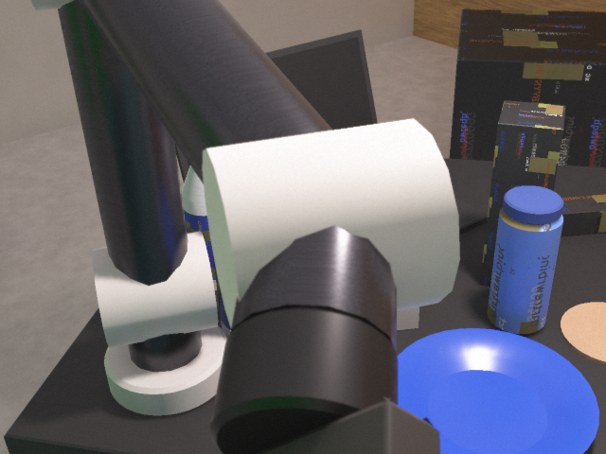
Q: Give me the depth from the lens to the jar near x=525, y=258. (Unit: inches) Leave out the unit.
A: 27.8
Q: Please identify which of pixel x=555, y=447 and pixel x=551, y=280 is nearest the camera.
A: pixel x=555, y=447
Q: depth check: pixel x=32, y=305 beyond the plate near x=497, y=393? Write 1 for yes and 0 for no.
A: 1
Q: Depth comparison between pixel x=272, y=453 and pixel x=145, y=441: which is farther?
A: pixel x=145, y=441
